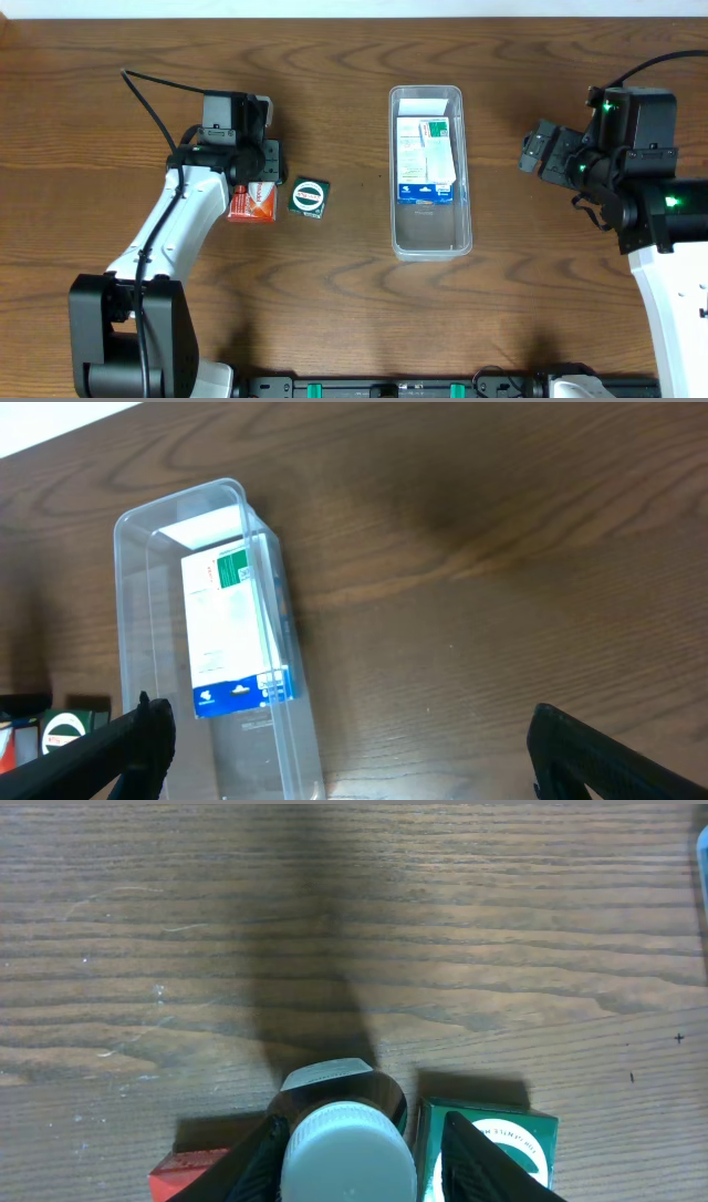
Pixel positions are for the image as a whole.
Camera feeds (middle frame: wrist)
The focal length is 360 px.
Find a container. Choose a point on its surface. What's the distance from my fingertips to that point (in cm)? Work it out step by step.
Where the fingertips would meet: at (349, 730), depth ≈ 9.5 cm
Container: at (290, 733), depth ≈ 30.8 cm
Ahead = object depth - fingertip depth = 30.8 - 9.5 = 21.3 cm
Right of the fingertips ≈ -5.2 cm
Down from the fingertips ≈ 8.0 cm
Distance = √(ahead² + right² + down²) = √(21.3² + (-5.2)² + 8.0²) = 23.3 cm
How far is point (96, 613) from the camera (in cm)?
43.6
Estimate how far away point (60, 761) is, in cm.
6.6
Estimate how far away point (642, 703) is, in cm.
29.7
